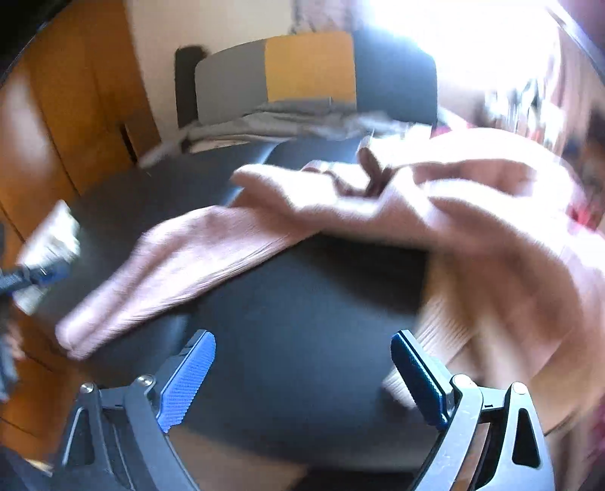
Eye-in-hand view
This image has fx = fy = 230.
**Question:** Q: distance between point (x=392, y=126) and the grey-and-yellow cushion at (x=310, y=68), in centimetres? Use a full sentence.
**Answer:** The grey-and-yellow cushion at (x=310, y=68) lies at a distance from point (x=392, y=126) of about 49.0 centimetres.

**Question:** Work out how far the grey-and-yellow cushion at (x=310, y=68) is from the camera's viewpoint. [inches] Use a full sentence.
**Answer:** The grey-and-yellow cushion at (x=310, y=68) is at a depth of 32.9 inches.

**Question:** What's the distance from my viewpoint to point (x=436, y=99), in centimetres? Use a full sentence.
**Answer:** The estimated depth of point (x=436, y=99) from the camera is 85.9 centimetres.

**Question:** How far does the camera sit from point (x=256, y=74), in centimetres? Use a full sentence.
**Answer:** The range from the camera to point (x=256, y=74) is 85.8 centimetres.

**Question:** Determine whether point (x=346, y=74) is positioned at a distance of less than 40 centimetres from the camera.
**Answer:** nope

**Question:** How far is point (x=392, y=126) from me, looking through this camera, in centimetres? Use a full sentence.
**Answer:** The distance from the camera to point (x=392, y=126) is 92.0 centimetres.

